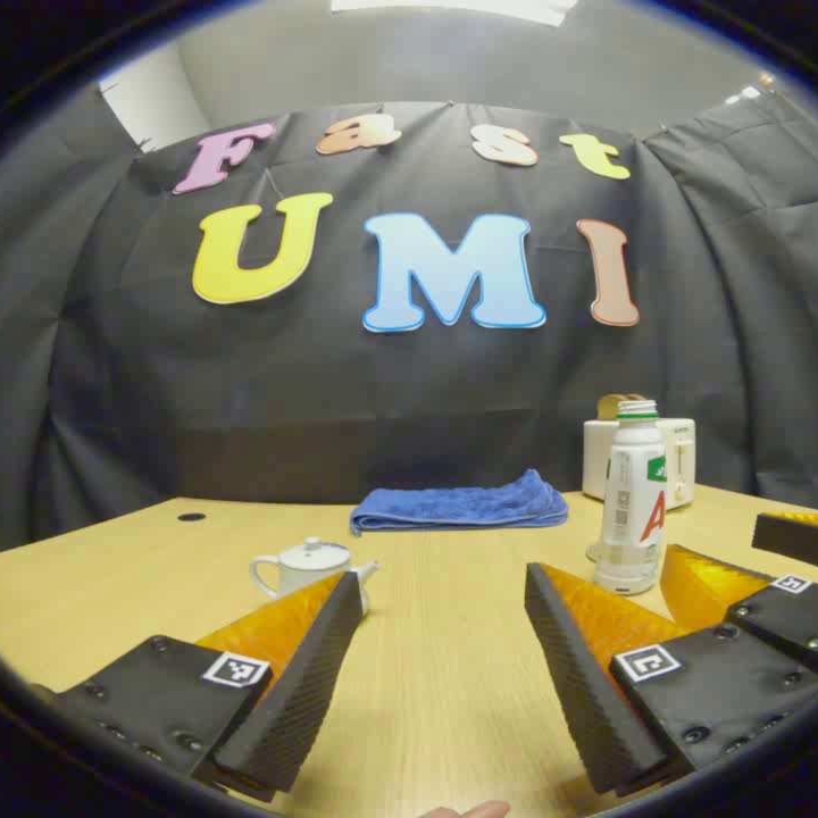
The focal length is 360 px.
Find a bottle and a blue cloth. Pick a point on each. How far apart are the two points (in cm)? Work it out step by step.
Bottle: at (629, 549), depth ≈ 27.6 cm
Blue cloth: at (524, 503), depth ≈ 58.4 cm
Difference in the image plane ≈ 3.8 cm
Depth difference = 58.4 - 27.6 = 30.8 cm
Distance = √(difference in the image plane² + depth difference²) = √(3.8² + 30.8²) = 31.0 cm
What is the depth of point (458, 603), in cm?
32.1
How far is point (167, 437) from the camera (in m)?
0.695
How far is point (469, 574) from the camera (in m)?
0.390
